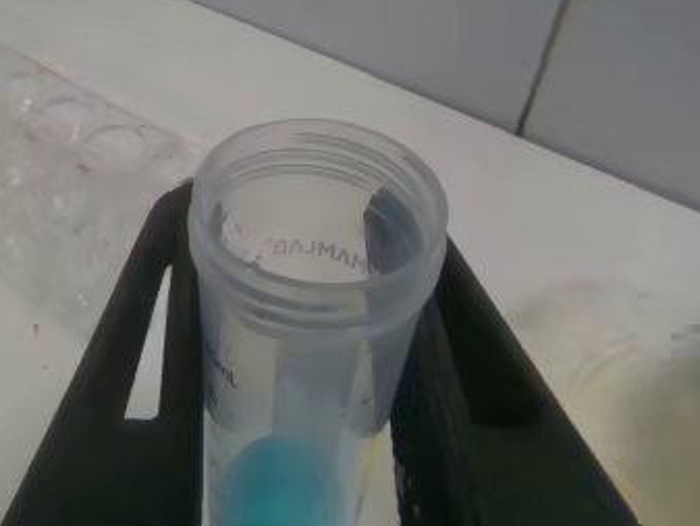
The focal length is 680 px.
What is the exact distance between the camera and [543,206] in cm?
39.6

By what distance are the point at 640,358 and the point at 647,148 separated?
0.121m

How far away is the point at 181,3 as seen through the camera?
0.498m

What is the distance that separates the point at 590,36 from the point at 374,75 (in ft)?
0.456

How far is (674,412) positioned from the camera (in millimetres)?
325

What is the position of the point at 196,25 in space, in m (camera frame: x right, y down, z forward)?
(-0.114, -0.175, 0.482)

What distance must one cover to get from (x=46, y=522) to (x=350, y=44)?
0.426 meters

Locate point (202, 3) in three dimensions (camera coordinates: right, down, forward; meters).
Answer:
(-0.112, -0.197, 0.494)

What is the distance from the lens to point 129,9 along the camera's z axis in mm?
491

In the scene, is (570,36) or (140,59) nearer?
(570,36)

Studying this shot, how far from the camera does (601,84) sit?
1.254ft

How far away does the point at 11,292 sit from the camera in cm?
32.9

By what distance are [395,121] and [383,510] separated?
9.53 inches

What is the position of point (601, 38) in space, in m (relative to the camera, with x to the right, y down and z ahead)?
(0.126, -0.115, 0.364)

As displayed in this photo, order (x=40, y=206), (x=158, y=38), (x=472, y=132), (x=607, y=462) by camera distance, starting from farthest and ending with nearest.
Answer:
1. (x=158, y=38)
2. (x=472, y=132)
3. (x=40, y=206)
4. (x=607, y=462)

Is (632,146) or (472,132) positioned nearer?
(632,146)

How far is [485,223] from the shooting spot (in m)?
0.385

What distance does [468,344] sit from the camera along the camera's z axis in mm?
92

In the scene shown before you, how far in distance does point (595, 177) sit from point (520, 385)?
1.162 ft

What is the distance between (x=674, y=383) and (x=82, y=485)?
0.320 m

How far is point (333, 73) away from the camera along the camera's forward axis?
457 mm

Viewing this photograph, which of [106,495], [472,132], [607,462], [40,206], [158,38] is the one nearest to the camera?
[106,495]

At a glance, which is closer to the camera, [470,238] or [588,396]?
[588,396]
